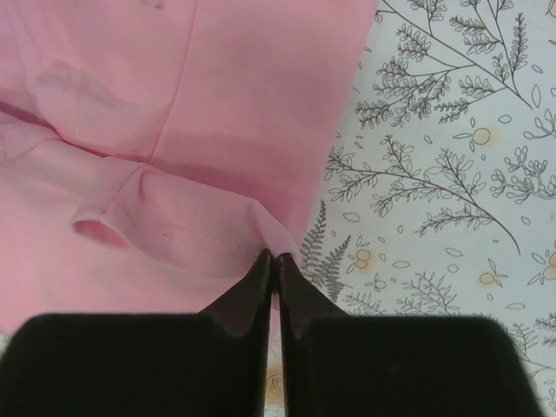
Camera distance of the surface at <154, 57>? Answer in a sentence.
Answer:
Its depth is about 6.7 inches.
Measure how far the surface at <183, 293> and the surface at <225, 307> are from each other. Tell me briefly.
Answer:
Approximately 5.7 inches.
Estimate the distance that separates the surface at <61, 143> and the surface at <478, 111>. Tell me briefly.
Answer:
About 8.7 inches apart.
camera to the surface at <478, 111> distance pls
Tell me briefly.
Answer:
Somewhere near 7.0 inches.
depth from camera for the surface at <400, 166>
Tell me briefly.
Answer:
Depth: 7.5 inches.
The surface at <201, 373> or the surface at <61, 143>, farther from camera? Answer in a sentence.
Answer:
My answer is the surface at <61, 143>.
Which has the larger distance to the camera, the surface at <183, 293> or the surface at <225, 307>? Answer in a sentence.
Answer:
The surface at <183, 293> is the farther one.
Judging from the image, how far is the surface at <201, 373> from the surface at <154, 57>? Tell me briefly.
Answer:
roughly 7.0 inches
